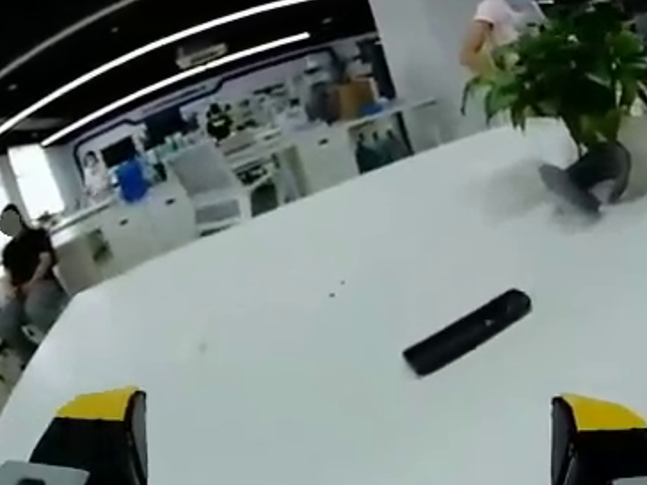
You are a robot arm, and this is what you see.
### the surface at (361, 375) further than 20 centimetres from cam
yes

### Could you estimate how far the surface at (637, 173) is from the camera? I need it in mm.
I'd estimate 485 millimetres.

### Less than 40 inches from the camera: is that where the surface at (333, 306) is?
yes

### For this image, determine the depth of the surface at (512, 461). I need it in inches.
Estimated at 8.6 inches.

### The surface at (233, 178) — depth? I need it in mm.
1967 millimetres, roughly.

